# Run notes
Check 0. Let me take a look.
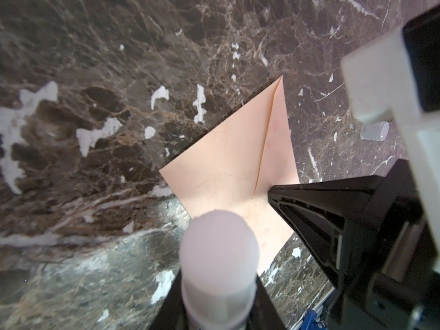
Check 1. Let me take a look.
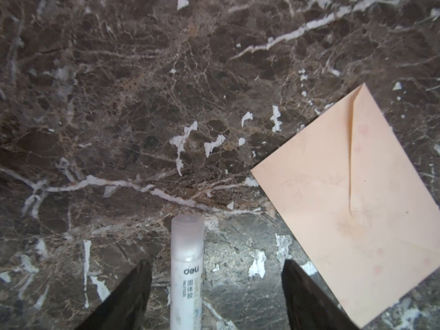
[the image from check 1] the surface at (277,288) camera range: 16 cm
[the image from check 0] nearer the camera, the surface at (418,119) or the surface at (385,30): the surface at (418,119)
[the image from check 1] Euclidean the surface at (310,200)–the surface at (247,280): 8 cm
